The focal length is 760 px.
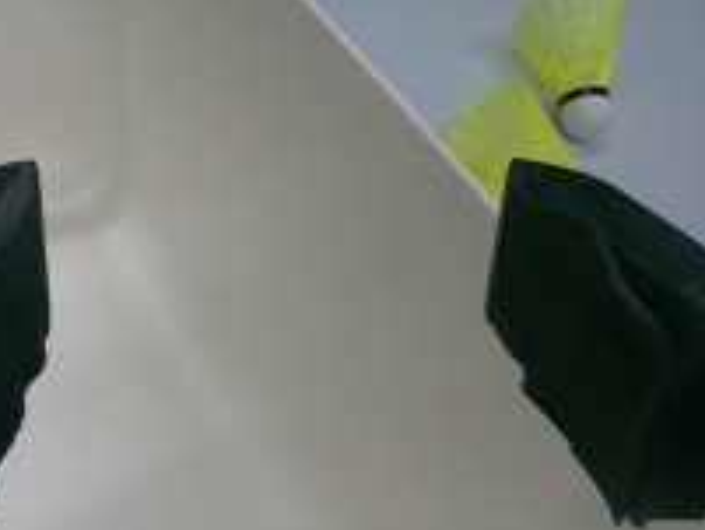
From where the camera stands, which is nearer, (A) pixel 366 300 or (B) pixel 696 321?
(B) pixel 696 321

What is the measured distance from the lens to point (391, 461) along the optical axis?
23.4cm

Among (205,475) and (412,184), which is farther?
(205,475)

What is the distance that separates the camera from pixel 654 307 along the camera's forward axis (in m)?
0.08

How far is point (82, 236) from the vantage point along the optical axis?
0.30 meters

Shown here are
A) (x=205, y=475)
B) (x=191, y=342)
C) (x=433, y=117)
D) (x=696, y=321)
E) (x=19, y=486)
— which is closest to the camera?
(x=696, y=321)

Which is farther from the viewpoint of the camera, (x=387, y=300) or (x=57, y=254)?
(x=57, y=254)

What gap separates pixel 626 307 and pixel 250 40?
0.514ft

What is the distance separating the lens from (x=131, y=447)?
0.26 meters

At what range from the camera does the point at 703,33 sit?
0.58 metres

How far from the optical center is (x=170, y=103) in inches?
10.22

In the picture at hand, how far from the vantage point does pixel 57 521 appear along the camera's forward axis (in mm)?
237

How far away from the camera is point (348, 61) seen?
18.8 cm

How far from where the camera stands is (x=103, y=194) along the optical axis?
0.31 metres

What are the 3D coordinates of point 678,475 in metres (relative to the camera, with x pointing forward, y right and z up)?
(0.086, 0.033, -0.022)

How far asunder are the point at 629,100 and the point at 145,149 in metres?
0.33

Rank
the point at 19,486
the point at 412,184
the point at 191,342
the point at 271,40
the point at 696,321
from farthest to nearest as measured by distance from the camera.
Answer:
the point at 191,342 > the point at 19,486 > the point at 271,40 > the point at 412,184 > the point at 696,321

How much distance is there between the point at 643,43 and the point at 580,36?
0.13 m

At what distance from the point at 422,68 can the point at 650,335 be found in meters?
0.39

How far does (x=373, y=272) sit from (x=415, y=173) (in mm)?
35

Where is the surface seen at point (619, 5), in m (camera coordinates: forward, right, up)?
(0.449, 0.145, 0.144)

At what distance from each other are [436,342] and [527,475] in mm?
38

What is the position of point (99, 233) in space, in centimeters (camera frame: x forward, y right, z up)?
(30.3, -10.5, 1.3)
